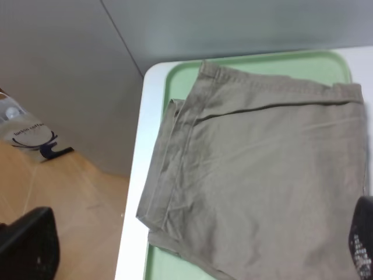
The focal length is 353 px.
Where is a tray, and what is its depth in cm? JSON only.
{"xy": [280, 65], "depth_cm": 52.1}
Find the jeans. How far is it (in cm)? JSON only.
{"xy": [256, 175], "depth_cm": 40.0}
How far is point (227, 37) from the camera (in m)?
0.510
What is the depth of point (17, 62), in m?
0.622
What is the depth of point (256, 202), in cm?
38.8
